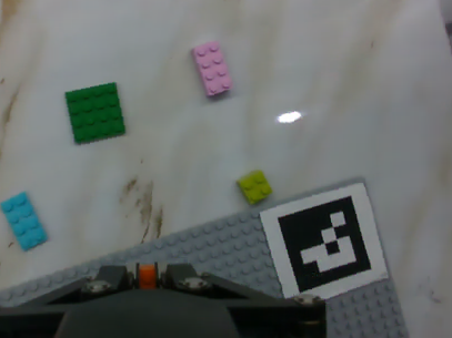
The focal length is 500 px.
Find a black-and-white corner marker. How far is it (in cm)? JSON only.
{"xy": [321, 227], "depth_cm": 32.4}
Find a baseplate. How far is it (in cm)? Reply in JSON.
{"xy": [222, 245], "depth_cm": 31.9}
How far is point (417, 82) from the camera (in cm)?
33.4
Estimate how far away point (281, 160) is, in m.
0.324
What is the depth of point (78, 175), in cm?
31.1
